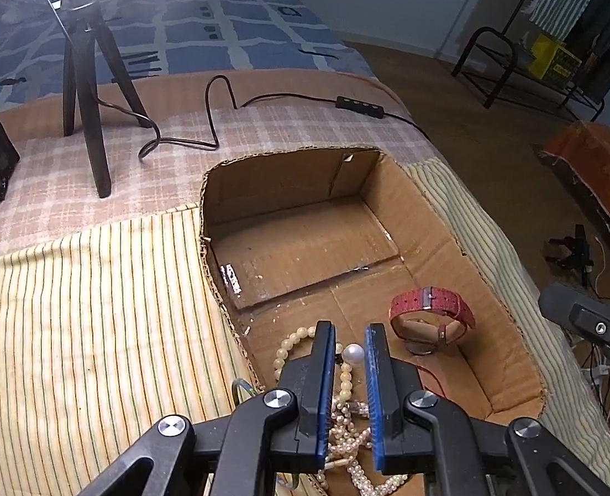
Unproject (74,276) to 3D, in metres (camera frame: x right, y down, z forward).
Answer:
(-0.185, 0.022, 0.225)

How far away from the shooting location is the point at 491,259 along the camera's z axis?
0.33 m

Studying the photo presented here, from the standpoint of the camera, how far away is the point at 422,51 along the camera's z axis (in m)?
1.70

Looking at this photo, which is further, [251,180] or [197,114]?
[197,114]

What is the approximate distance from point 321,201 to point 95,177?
8.75 inches

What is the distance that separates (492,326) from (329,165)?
18.9 cm

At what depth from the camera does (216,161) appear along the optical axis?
0.33 metres

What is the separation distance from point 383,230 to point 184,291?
0.18 meters

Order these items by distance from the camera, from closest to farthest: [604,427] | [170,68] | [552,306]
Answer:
1. [552,306]
2. [604,427]
3. [170,68]

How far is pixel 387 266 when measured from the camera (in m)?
0.29

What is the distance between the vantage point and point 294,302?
252 mm

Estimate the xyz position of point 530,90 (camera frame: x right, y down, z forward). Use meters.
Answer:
(1.604, -1.165, 1.884)

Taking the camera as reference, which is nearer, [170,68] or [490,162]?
[170,68]

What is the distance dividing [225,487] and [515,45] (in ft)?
6.64

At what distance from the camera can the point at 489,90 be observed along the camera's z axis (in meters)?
1.59

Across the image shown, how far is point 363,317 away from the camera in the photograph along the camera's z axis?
258mm

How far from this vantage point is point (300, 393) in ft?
0.28

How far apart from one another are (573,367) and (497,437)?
1.128 feet

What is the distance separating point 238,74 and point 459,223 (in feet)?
1.21

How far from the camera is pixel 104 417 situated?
17.6cm

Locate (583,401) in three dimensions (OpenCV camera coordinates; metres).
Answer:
(0.299, 0.173, 0.252)

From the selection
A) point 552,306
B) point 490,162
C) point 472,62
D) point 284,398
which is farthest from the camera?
point 472,62

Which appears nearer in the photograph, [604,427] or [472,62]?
[604,427]
